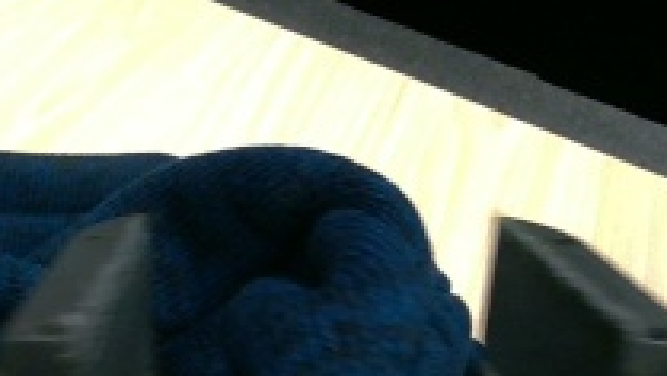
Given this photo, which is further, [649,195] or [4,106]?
[649,195]

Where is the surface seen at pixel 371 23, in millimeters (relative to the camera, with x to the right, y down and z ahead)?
(76, -344, 1496)

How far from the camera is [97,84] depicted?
0.320 meters

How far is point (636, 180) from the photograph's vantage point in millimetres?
359

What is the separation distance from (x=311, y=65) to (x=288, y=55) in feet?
0.043

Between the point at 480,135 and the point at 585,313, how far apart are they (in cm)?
28.2

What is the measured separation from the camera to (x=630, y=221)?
336 millimetres

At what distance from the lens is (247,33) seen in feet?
1.228

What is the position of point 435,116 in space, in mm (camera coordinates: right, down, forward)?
(50, -36, 360)

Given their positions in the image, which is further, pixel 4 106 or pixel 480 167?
pixel 480 167

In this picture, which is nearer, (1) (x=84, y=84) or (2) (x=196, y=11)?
(1) (x=84, y=84)

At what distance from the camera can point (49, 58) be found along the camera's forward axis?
0.326 metres

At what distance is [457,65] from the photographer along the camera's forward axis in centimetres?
147.2

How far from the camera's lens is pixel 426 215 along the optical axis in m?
0.308

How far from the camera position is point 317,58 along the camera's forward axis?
373 millimetres

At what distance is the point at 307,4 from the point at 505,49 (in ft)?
1.487
